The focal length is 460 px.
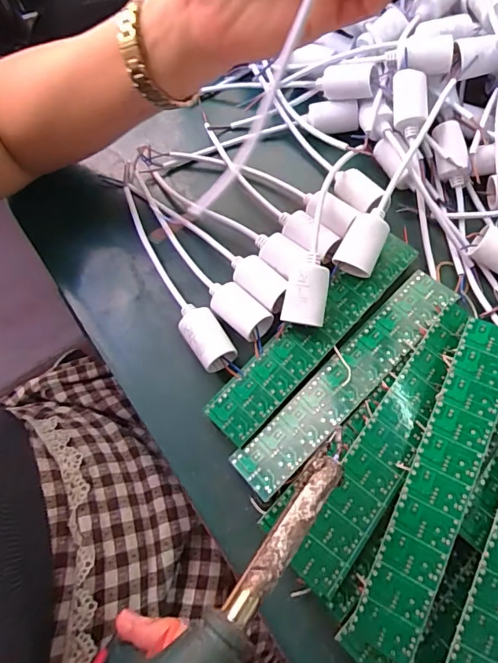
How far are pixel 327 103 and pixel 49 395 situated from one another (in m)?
0.379

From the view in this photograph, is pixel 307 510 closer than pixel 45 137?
Yes

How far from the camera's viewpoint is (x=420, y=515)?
28.2 cm

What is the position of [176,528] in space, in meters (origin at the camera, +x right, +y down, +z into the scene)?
(-0.056, 0.154, 0.388)

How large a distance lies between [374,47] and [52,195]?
1.030ft

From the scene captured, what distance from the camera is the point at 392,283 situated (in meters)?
0.354

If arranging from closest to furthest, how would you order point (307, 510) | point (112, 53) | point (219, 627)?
point (219, 627) < point (307, 510) < point (112, 53)

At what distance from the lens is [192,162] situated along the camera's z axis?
1.381 feet

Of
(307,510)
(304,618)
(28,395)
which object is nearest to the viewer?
(307,510)

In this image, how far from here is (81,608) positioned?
334 mm

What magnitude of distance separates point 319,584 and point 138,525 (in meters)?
0.160

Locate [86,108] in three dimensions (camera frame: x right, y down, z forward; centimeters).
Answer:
(-10.9, -15.2, 30.6)

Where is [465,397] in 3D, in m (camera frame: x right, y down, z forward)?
(0.139, 0.041, 0.292)

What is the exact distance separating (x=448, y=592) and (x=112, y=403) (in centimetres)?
30.6

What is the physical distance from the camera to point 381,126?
375 millimetres

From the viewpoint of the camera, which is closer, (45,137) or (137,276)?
(45,137)

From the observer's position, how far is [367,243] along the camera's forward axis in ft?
1.111

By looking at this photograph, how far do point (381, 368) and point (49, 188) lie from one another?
33.0 cm

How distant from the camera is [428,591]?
27.2 centimetres

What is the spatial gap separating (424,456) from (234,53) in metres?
0.262

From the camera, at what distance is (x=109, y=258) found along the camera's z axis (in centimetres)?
39.8

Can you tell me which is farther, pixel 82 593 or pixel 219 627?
pixel 82 593

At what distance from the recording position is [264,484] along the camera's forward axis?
0.313m
